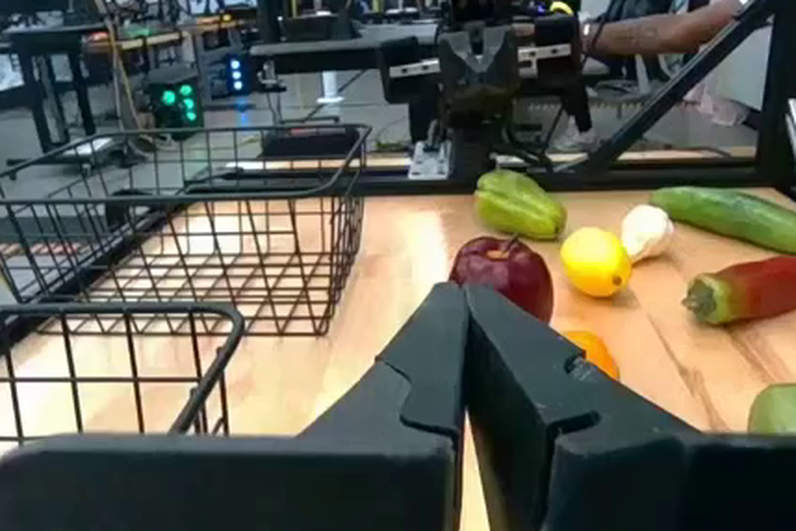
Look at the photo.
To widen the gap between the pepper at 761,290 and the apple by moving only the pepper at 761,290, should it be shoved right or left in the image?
right
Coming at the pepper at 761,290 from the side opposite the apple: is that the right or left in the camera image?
right
